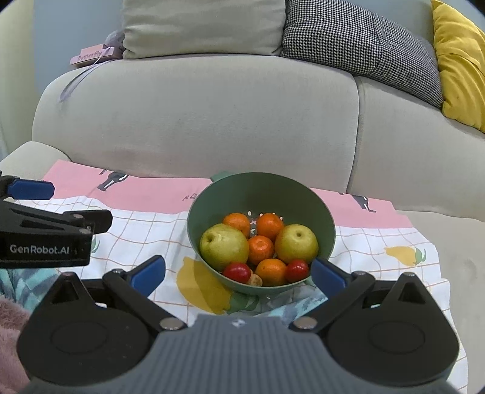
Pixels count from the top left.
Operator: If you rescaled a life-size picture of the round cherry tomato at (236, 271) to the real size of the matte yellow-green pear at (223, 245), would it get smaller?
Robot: No.
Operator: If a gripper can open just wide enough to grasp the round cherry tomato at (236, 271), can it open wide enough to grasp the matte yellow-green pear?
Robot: No.
